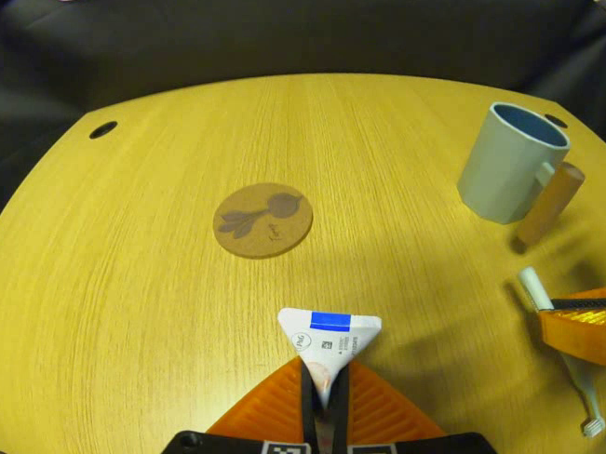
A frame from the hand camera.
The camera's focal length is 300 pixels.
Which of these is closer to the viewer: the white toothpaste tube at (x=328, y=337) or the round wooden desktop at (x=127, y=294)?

The white toothpaste tube.

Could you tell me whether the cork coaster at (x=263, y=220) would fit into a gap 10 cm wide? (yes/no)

yes

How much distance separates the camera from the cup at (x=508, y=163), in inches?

The cup at (x=508, y=163) sits about 6.8 in away.

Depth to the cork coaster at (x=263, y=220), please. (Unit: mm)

The camera is 213 mm from the cork coaster at (x=263, y=220).

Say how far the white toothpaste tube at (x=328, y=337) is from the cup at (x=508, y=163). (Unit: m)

roughly 0.173 m

